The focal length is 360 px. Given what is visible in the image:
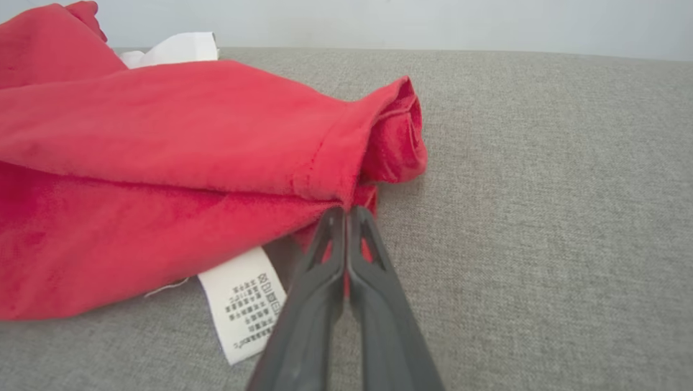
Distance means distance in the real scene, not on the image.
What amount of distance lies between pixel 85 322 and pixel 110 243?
0.113ft

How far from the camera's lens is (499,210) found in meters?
0.15

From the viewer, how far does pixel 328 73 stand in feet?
0.88

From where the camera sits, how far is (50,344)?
13.6 centimetres

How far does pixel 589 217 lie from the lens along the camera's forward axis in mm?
141

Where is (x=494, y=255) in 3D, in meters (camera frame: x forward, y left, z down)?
(0.134, -0.058, 0.024)

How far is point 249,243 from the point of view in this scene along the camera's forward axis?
4.99 inches

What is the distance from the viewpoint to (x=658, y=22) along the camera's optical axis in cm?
36.1

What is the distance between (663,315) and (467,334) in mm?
66

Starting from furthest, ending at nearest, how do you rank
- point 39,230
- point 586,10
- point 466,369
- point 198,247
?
1. point 586,10
2. point 39,230
3. point 198,247
4. point 466,369

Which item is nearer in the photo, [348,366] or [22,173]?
[348,366]

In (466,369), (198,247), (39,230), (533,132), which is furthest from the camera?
(533,132)

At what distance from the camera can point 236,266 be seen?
0.13 m

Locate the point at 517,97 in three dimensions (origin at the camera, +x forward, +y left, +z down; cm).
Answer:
(21.6, -10.7, -6.1)

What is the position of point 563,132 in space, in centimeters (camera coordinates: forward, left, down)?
(18.3, -11.7, -3.4)

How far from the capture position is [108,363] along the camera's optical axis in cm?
12.7

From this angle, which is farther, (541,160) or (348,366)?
(541,160)

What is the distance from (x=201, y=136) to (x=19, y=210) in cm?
9.2

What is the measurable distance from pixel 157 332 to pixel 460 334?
4.40 inches

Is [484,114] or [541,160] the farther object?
[484,114]

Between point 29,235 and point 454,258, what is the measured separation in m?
0.18

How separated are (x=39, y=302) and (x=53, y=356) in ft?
0.07

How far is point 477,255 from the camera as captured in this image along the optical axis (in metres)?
0.14
